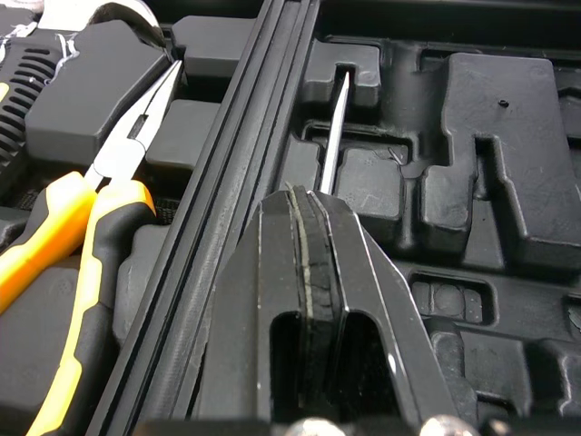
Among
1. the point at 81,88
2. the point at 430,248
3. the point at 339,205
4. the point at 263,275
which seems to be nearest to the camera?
the point at 263,275

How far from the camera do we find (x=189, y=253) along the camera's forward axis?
99mm

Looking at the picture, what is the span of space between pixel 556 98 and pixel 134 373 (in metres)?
0.166

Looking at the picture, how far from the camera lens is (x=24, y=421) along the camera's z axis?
0.084 m

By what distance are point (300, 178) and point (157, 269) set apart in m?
0.053

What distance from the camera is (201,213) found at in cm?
10.5

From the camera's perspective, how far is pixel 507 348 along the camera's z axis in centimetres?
9.2

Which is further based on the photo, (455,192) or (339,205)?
(455,192)

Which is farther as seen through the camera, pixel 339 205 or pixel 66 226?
pixel 66 226

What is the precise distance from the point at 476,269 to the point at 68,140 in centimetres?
14.9

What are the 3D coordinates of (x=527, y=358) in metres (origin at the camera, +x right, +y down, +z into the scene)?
(0.062, 0.038, 0.090)

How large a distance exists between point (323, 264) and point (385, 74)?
0.412 ft

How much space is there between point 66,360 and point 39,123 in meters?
0.097

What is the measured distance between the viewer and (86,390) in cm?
8.2

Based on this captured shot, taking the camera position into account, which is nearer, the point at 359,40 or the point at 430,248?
the point at 430,248

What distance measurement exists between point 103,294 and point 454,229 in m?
0.101

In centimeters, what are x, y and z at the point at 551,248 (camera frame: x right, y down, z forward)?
(7.6, 1.0, 10.1)

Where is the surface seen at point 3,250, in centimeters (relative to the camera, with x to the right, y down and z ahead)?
(-8.8, 1.1, 10.8)

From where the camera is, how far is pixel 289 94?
13.5 centimetres

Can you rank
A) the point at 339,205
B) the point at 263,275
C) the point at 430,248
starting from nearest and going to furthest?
the point at 263,275, the point at 339,205, the point at 430,248

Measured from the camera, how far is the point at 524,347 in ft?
0.302

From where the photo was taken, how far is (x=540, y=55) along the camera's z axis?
15.9 cm

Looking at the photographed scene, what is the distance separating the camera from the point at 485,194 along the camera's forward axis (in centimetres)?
11.8
